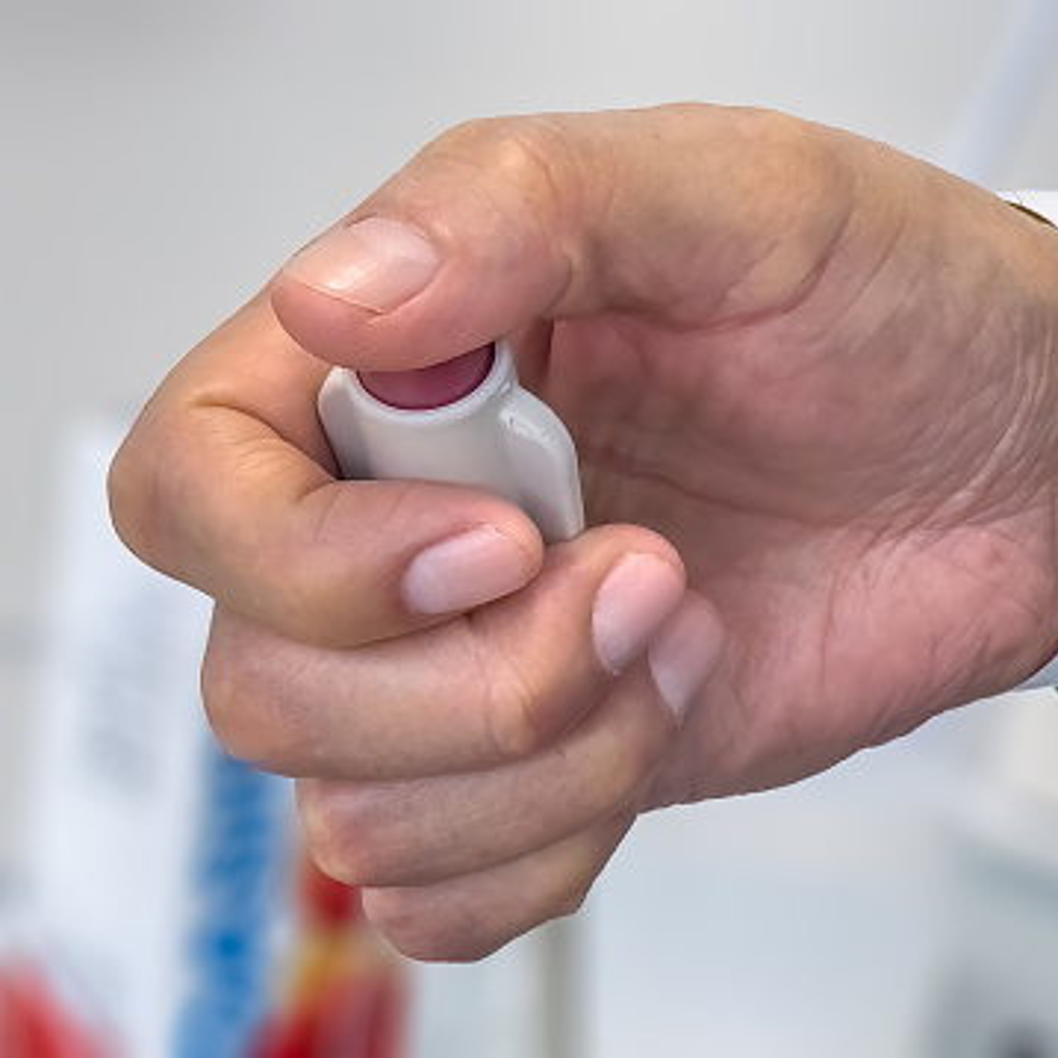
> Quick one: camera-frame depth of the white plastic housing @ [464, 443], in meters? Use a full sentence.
The distance from the camera to the white plastic housing @ [464, 443] is 0.299 meters.
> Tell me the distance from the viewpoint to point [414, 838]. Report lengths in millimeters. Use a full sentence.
From where the picture was taken, point [414, 838] is about 325 millimeters away.
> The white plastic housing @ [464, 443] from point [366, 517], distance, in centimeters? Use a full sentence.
The distance of the white plastic housing @ [464, 443] from point [366, 517] is about 1.5 centimeters.
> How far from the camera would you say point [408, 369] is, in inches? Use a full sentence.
From the viewpoint of this photo, point [408, 369] is 11.7 inches away.
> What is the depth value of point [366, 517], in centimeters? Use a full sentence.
The depth of point [366, 517] is 30.3 centimeters.
